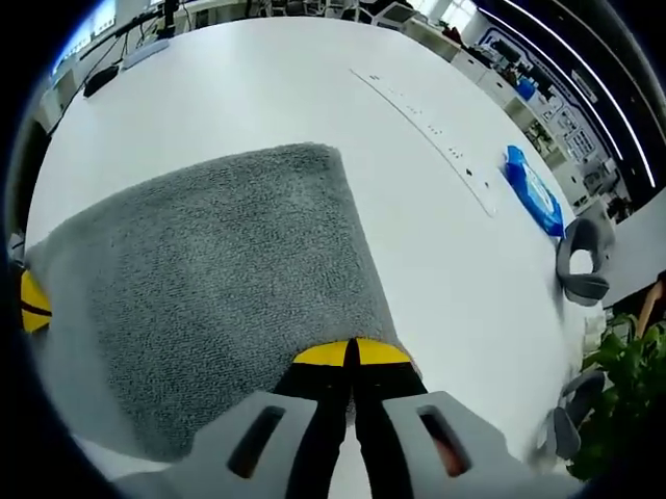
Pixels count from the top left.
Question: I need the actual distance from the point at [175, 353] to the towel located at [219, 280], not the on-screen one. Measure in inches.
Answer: 2.0

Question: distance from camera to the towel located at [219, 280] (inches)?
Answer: 4.1

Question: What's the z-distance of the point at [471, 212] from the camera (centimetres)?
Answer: 20.5

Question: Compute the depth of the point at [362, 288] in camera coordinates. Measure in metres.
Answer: 0.125

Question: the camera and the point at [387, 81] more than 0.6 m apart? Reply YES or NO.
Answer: NO

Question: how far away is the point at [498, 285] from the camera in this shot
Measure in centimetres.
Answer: 18.1

